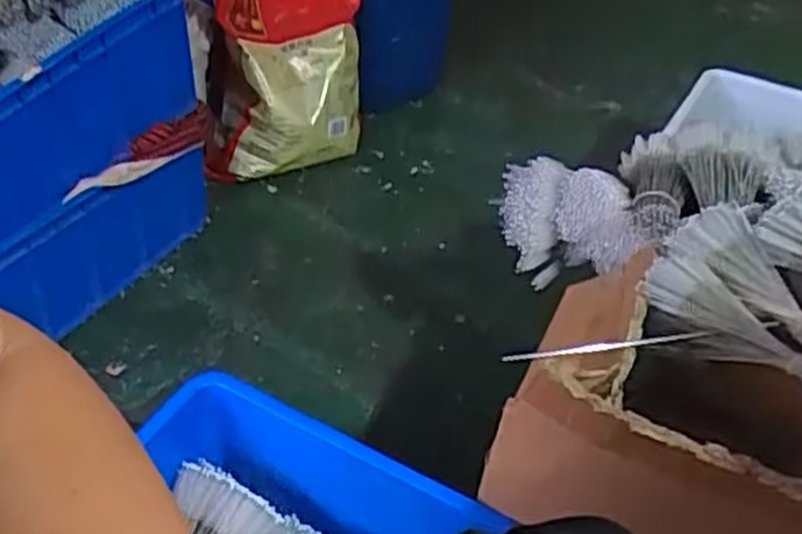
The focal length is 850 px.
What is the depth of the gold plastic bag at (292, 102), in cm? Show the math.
Edge pixels: (230, 36), (230, 181)
True size: about 28.3 cm
Apparent size = 181 - 36 = 145 px
Distance from the camera = focal length * true size / apparent size = 850 * 28.3 / 145 = 165.9 cm
